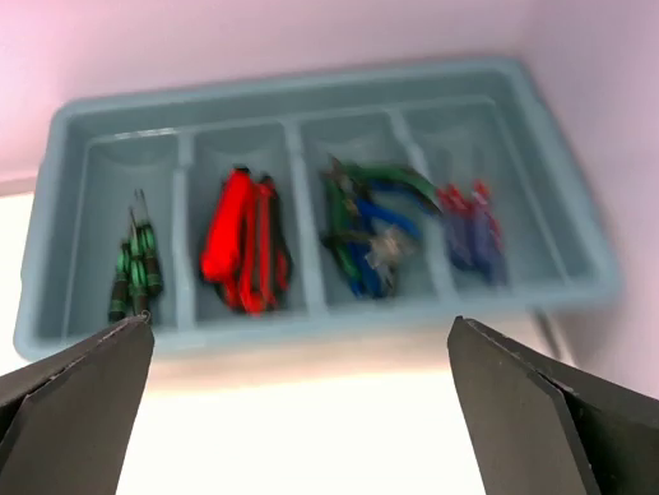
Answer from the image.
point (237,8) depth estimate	47.5 centimeters
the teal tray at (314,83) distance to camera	54.8 centimeters
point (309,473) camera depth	43.1 centimeters
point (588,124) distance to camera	47.2 centimeters
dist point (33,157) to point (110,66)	16.7 centimeters
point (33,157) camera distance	57.3 centimeters
